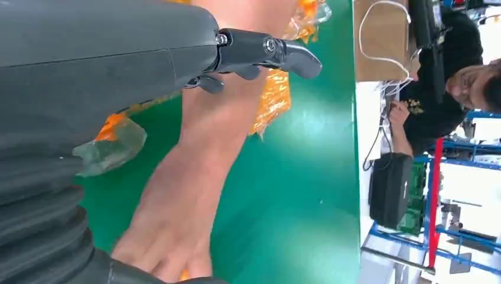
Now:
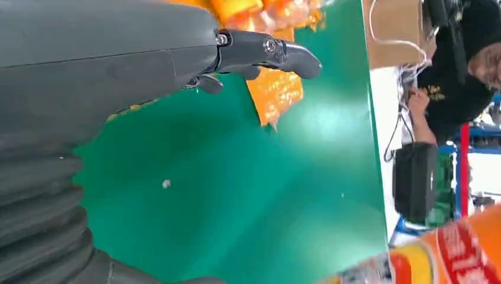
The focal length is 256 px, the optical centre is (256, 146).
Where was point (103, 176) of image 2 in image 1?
[92, 182]
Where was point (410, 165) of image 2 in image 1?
[386, 175]
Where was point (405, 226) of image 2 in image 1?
[378, 229]
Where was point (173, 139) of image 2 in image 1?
[163, 147]
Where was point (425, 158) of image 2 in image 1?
[400, 169]
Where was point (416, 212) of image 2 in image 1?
[389, 219]
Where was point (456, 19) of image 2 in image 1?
[439, 42]
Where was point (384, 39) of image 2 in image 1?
[371, 55]
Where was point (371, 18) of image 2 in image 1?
[360, 32]
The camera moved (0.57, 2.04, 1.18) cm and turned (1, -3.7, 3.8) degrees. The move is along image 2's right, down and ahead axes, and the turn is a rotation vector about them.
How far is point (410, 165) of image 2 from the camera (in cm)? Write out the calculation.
In image 1: (386, 175)
Lens distortion: small
With the camera's turn undone = (386, 175) rotated by (-1, 3.7, -3.8) degrees = (410, 171)
Shift in y = 171 - 165 = 6 px, too small to triangulate
Depth by eye ≈ 87.4 cm
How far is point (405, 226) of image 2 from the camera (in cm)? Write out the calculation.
In image 1: (378, 229)
Lens distortion: small
With the camera's turn undone = (378, 229) rotated by (-1, 3.7, -3.8) degrees = (405, 228)
Shift in y = 228 - 226 = 2 px, too small to triangulate
Depth by eye ≈ 287.7 cm
